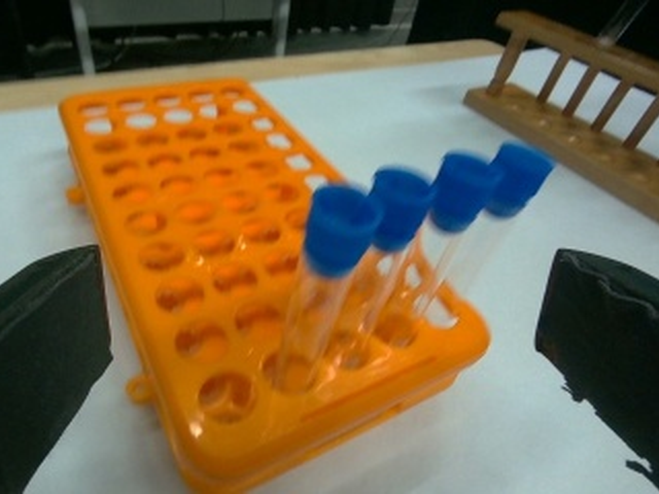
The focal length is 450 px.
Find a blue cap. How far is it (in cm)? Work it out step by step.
Pixel: (344, 217)
Edges: (317, 273), (354, 190)
Apparent span = √((354 - 317)² + (273 - 190)²) = 91 px
Real span ≈ 2.1 cm
Depth = focal length × real span / apparent span = 450 × 2.1 / 91 = 10.4 cm
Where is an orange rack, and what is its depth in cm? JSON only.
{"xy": [198, 169], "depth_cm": 23.1}
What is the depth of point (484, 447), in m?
0.19
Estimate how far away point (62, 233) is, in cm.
25.4
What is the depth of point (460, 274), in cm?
16.4
